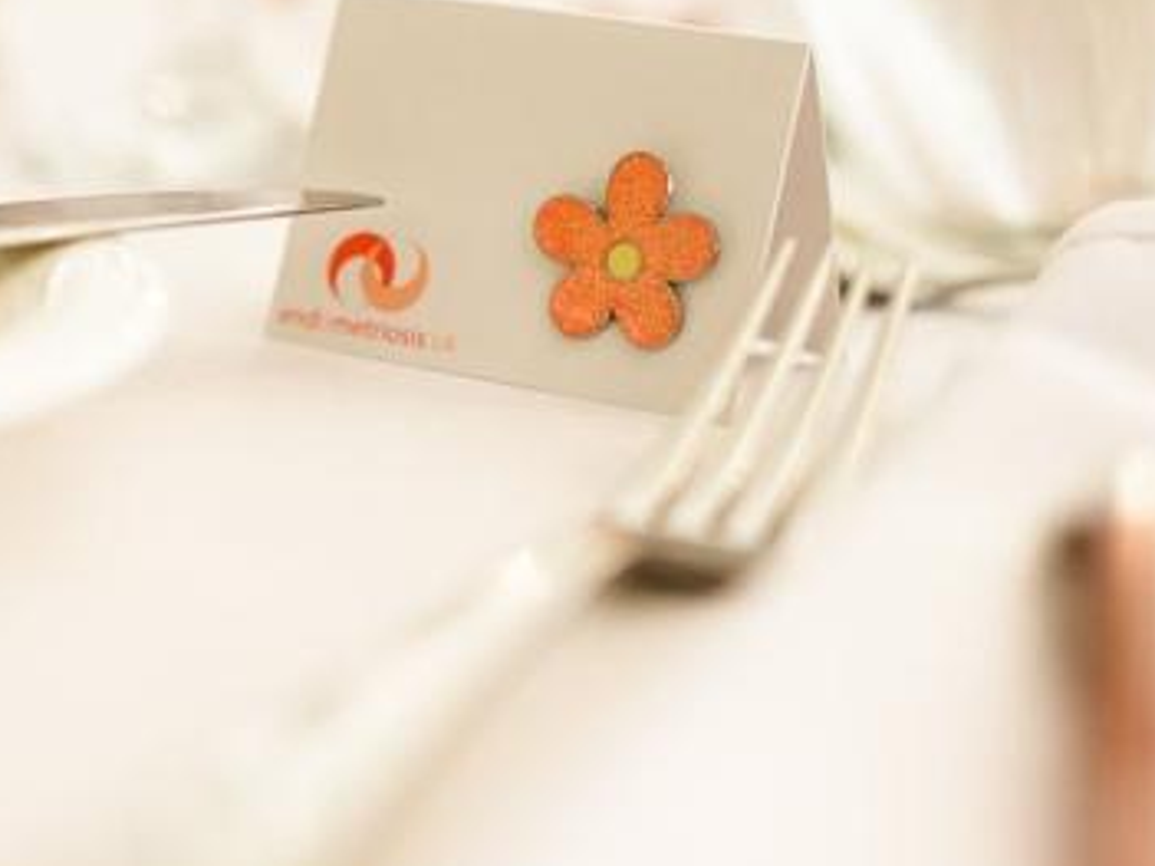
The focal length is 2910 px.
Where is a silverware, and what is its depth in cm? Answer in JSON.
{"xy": [403, 722], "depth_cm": 32.5}
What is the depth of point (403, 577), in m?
0.402
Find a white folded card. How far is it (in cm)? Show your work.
Position in the image: (547, 192)
Endpoints: (297, 225), (824, 186)
Apparent span = sqrt((824 - 297)**2 + (225 - 186)**2) = 528 px
Actual span ~ 8.9 cm
Depth = focal length * actual span / apparent span = 2910 * 8.9 / 528 = 49.1 cm
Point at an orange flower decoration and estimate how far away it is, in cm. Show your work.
Position in the image: (623, 255)
Endpoints: (600, 330), (649, 156)
Apparent span = sqrt((649 - 600)**2 + (330 - 156)**2) = 181 px
Actual span ~ 3.0 cm
Depth = focal length * actual span / apparent span = 2910 * 3.0 / 181 = 48.2 cm
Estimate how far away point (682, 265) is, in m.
0.484
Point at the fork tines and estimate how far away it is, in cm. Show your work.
Position in the image: (765, 423)
Endpoints: (656, 564), (909, 265)
Apparent span = sqrt((909 - 656)**2 + (564 - 265)**2) = 392 px
Actual span ~ 5.7 cm
Depth = focal length * actual span / apparent span = 2910 * 5.7 / 392 = 42.3 cm
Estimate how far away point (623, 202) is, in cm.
48.6
